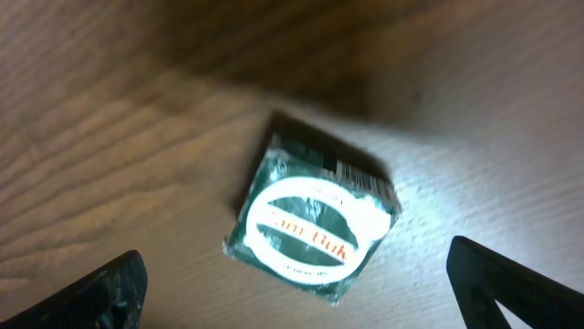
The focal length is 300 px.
Counting only the direction the gripper points, the small green packet at (310, 224) is ahead of the jaw tips by 35 mm.
The left-right offset of the small green packet at (310, 224) with respect to the end effector is 9 mm right.
